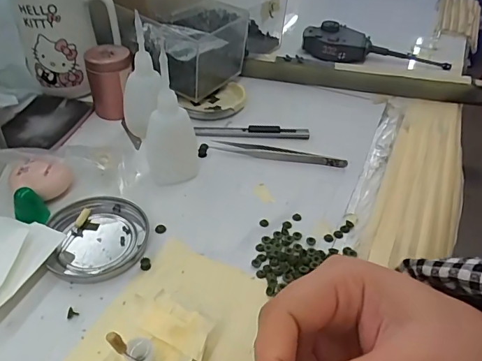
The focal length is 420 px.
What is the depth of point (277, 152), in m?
0.39
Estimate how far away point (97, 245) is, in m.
0.32
